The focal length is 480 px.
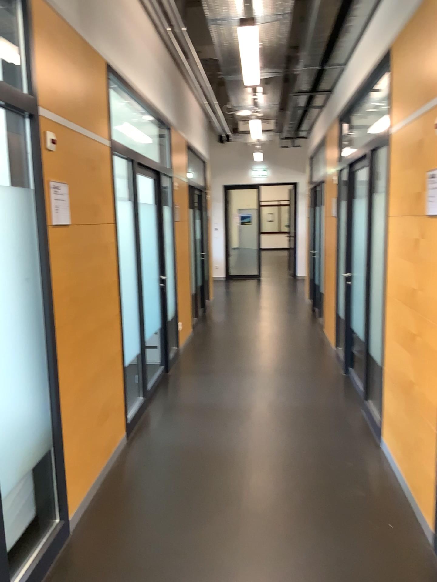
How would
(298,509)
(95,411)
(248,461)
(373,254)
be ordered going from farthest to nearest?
1. (373,254)
2. (248,461)
3. (95,411)
4. (298,509)

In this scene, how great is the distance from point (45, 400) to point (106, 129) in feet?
5.77

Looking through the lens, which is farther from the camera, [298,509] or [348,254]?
[348,254]

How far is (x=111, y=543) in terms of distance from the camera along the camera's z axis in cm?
239

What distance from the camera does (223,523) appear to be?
2.52 metres

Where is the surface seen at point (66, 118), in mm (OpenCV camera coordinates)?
(-778, -855, 2486)

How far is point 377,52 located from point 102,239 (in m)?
2.47

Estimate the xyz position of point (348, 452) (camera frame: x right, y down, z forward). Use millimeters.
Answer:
(869, 1117, 3219)

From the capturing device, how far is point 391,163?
2.94 m

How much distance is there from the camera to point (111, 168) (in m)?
3.24

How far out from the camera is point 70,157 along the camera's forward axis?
254 centimetres

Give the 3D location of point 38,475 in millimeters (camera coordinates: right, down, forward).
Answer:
(-892, 951, 2414)

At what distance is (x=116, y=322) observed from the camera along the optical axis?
3309 millimetres

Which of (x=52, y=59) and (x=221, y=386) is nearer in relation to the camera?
(x=52, y=59)

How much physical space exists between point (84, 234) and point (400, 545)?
2280mm

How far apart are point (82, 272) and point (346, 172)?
323 centimetres

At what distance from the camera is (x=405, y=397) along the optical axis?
8.93 feet

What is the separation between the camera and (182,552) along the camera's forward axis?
7.60 ft

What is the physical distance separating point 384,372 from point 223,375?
206 cm

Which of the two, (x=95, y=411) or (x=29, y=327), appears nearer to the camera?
(x=29, y=327)

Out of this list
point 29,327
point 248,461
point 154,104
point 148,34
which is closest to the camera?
point 29,327

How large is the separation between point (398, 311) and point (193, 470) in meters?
1.59

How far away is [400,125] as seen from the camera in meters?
2.76
